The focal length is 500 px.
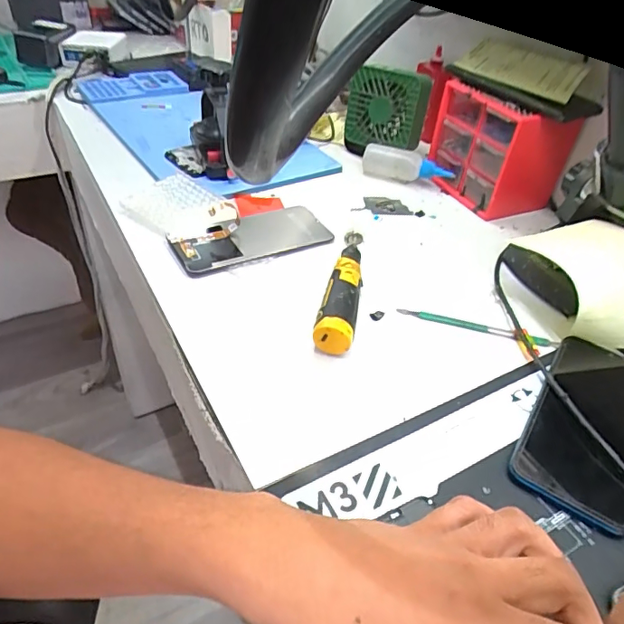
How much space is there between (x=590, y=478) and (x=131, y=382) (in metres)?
0.995

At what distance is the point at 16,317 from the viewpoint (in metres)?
1.415

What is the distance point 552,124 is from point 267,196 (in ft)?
1.034

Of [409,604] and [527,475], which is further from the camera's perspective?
[527,475]

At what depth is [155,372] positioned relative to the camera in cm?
106.8

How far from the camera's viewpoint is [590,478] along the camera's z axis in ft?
1.055

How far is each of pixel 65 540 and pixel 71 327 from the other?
133.2cm

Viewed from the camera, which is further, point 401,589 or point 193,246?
point 193,246

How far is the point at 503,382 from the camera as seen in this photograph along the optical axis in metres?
0.392

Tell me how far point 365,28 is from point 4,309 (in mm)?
1422

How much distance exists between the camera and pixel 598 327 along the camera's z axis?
0.398 meters

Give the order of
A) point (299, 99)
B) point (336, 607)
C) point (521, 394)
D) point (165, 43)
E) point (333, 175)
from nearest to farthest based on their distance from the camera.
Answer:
point (336, 607) → point (299, 99) → point (521, 394) → point (333, 175) → point (165, 43)

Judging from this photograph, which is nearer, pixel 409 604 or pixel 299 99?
pixel 409 604

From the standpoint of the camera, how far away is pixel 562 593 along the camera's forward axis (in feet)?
0.744

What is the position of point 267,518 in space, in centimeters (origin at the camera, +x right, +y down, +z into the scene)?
(-2.1, 9.8, 23.7)

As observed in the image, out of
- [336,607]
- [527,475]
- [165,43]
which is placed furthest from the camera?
[165,43]

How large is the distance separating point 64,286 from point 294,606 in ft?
4.446

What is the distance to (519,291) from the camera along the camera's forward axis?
486 millimetres

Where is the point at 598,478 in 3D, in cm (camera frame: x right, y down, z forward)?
(18.4, 10.7, 32.2)

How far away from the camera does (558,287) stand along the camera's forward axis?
455 mm

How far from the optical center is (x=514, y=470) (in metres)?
0.327

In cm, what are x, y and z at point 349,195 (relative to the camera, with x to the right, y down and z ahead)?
(4.8, -14.9, 64.3)

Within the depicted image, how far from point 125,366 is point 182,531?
941 mm
